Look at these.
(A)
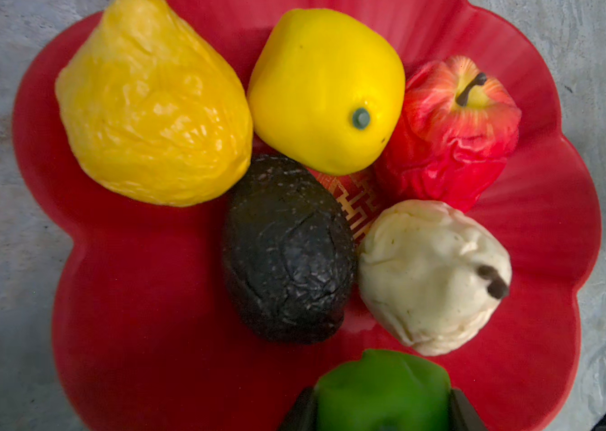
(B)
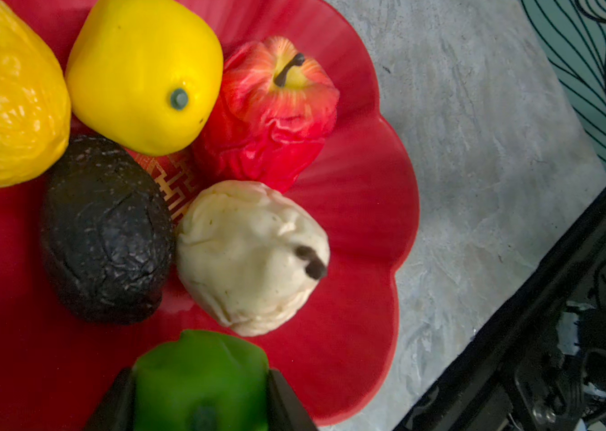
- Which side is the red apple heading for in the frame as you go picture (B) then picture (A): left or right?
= right
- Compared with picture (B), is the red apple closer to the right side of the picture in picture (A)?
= yes
